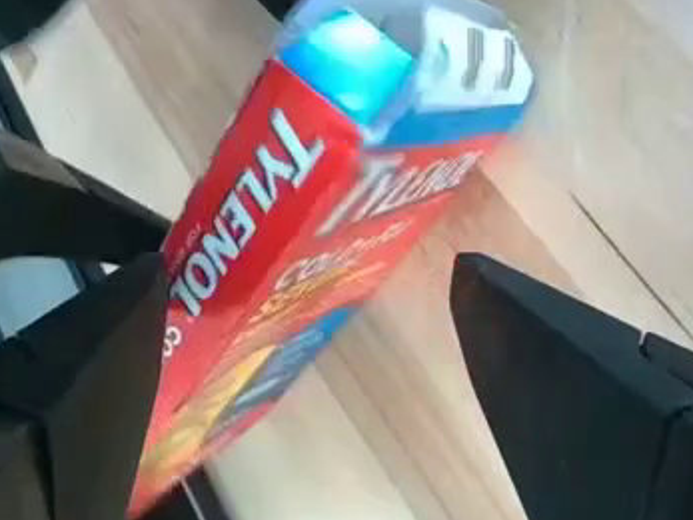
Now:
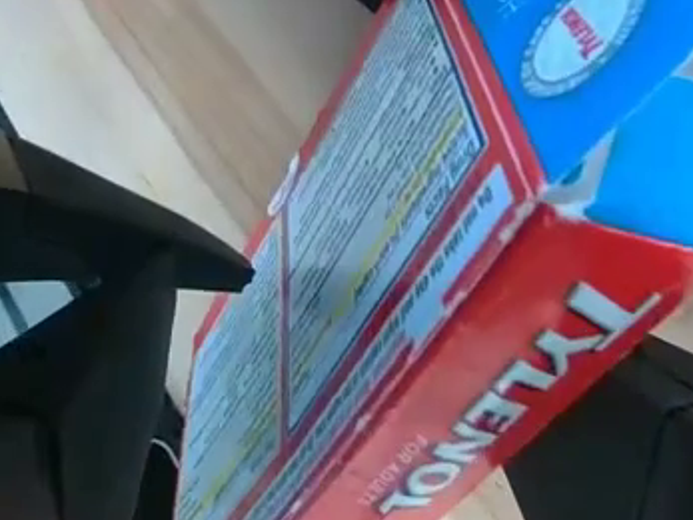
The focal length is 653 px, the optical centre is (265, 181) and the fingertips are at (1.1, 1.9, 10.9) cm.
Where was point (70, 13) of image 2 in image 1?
[114, 77]
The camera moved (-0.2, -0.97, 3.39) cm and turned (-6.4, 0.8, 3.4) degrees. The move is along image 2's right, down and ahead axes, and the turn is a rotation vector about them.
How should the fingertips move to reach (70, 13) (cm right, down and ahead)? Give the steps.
Same point in image 1: (114, 77)
Lens distortion: small
With the camera's turn undone = (114, 77) rotated by (6.4, -0.8, -3.4) degrees = (92, 10)
Shift in x = 92 - 70 = 22 px
Pixels from centre = 92 - 265 = -173 px
Depth = (focal length * move right - pixels from centre * move ahead) / shift = (653 * (-0.2) - (-173) * 3.39) / 22 = (-130.6 - (-586.47)) / 22 = 455.87 / 22 = 20.7 cm
Right of the camera = (x - centre x) * depth / focal length = (70 - 265) * 20.7 / 653 = -6.2 cm
Down from the camera = (y - centre y) * depth / focal length = (13 - 181) * 20.7 / 653 = -5.3 cm
From the fingertips = (right, down, depth) - fingertips = (-6.2, -5.3, 20.7) - (1.1, 1.9, 10.9) = (-7.3, -7.2, 9.8) cm
Would closing now pinch that exact spot? no
